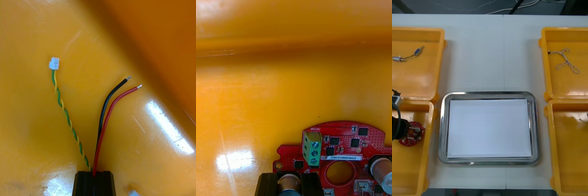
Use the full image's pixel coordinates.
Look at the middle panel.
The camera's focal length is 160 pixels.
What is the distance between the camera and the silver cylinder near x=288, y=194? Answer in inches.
In this image, the depth of the silver cylinder near x=288, y=194 is roughly 3.7 inches.
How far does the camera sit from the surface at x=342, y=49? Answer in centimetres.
Seen from the camera, the surface at x=342, y=49 lies at a depth of 10.0 centimetres.
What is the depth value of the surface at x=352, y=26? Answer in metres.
The surface at x=352, y=26 lies at roughly 0.098 metres from the camera.
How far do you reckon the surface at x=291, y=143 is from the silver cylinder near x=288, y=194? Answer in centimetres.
A string stretched from the surface at x=291, y=143 to the silver cylinder near x=288, y=194 would measure 3.3 centimetres.
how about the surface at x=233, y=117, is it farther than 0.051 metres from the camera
Yep
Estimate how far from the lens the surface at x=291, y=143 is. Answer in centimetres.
The surface at x=291, y=143 sits 11.5 centimetres from the camera.
